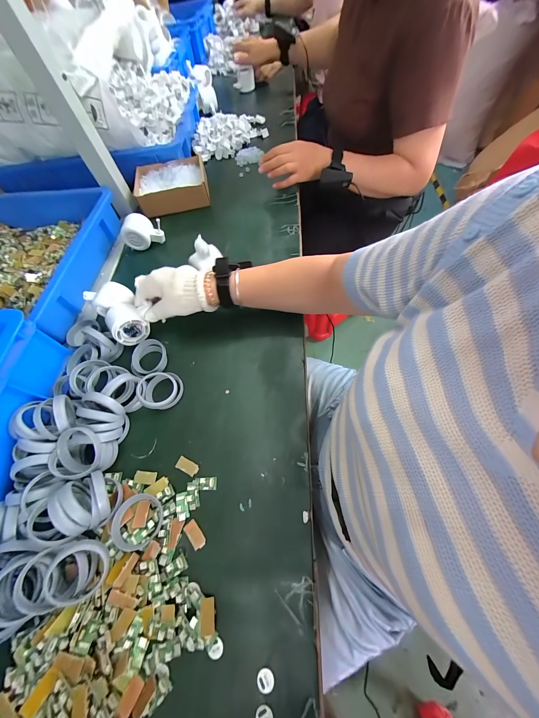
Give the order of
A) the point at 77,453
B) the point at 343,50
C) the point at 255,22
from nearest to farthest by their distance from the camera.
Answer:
the point at 77,453 → the point at 343,50 → the point at 255,22

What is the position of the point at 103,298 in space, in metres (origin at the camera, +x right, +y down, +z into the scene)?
(-0.294, -0.105, 0.428)

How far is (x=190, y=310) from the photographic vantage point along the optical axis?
39.4 centimetres

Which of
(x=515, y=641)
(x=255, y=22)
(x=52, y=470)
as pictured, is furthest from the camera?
(x=255, y=22)

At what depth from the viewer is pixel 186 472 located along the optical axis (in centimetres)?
33.5

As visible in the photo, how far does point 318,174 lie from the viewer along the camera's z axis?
0.591 metres

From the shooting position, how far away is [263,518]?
0.303 meters

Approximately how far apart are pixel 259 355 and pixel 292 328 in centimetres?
7.6

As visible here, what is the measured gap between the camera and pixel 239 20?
4.550 feet

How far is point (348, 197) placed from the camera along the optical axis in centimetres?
77.1

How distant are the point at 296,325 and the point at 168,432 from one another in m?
0.268

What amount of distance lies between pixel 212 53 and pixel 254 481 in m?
1.743

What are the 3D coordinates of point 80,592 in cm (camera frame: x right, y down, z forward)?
(-21.8, 26.9, 27.0)

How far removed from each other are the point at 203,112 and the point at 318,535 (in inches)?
51.94

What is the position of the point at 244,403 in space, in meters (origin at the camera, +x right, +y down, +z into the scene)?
(-0.040, 0.071, 0.375)

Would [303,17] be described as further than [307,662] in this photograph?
Yes

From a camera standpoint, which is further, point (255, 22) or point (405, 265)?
point (255, 22)

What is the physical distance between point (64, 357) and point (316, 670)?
21.25 inches

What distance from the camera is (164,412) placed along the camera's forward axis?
14.82 inches

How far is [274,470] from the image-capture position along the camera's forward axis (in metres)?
0.326

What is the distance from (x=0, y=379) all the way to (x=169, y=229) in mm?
454

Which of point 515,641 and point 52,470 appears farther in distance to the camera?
point 52,470

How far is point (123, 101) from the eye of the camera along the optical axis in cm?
61.5
